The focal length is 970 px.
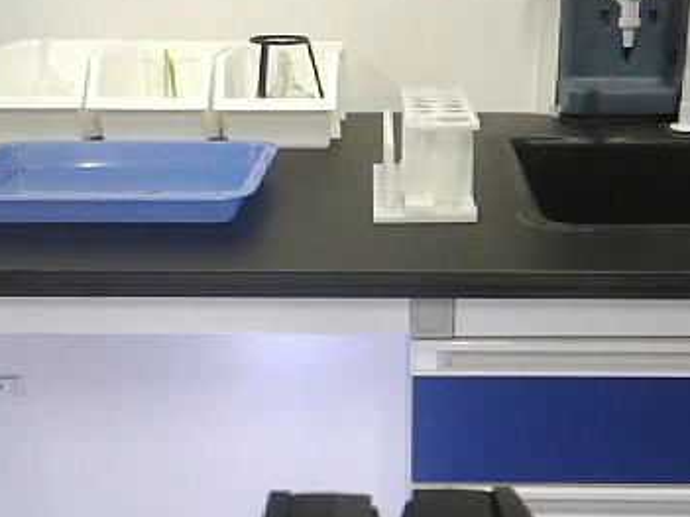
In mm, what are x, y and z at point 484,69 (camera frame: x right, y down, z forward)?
(209, -280, 1471)

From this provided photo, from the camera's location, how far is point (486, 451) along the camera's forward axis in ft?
2.82

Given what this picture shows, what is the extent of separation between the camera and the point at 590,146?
1.28 metres

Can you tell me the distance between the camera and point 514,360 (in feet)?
2.73

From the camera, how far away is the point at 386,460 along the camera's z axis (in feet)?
4.22

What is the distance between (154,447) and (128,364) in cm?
12.1

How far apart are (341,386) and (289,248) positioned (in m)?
0.43

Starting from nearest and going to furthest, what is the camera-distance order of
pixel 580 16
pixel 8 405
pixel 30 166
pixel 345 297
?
1. pixel 345 297
2. pixel 30 166
3. pixel 8 405
4. pixel 580 16

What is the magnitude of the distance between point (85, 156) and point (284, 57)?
305 millimetres

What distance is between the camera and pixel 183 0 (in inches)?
58.26

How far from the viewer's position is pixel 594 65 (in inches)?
56.12

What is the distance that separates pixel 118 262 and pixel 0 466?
0.62m

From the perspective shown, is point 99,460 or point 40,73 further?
point 40,73

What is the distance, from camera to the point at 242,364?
1254 millimetres

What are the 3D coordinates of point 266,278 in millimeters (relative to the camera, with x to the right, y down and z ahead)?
(-64, 17, 810)

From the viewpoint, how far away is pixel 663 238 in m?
0.87

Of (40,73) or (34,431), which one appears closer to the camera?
(34,431)

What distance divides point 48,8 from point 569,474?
1.06 metres

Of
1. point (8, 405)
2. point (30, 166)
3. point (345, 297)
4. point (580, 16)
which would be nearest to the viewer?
point (345, 297)

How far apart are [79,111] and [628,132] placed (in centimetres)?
71.1

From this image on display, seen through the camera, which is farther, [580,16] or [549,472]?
[580,16]

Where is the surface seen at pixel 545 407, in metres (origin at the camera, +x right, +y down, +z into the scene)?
(0.175, 0.131, 0.842)

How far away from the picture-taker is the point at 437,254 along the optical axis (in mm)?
840
